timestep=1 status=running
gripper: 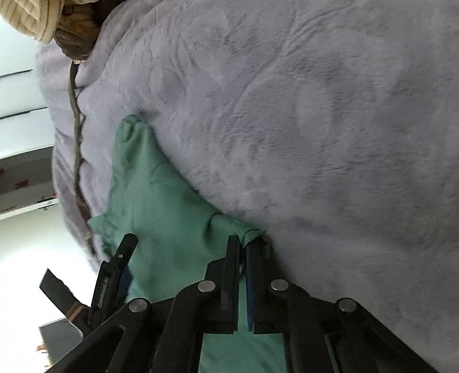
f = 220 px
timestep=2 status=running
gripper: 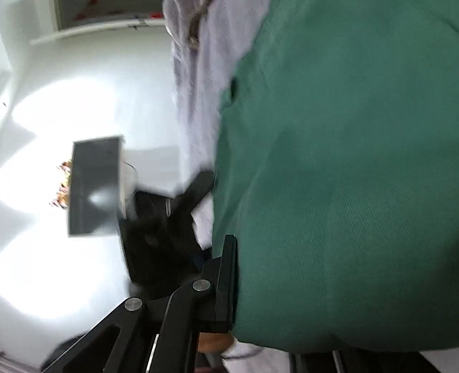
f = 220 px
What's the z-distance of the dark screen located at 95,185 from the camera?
~126.7 centimeters

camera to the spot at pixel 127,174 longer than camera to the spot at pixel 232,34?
yes

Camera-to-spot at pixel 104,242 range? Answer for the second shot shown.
~119.7 centimeters

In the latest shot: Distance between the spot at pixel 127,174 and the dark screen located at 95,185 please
~23.9 centimeters

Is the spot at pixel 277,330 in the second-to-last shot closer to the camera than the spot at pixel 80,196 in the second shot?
yes

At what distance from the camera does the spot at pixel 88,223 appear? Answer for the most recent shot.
~118.6 centimeters

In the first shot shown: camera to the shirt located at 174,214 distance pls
~15.3 centimeters

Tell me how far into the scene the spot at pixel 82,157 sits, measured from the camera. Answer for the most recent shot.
~128.4 centimeters

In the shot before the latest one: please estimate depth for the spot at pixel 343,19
~6.1 centimeters

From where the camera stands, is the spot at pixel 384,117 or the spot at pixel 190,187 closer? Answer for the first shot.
the spot at pixel 384,117

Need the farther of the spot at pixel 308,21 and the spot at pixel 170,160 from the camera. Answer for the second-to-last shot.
the spot at pixel 170,160

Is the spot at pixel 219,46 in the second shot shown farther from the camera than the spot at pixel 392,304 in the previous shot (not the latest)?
yes

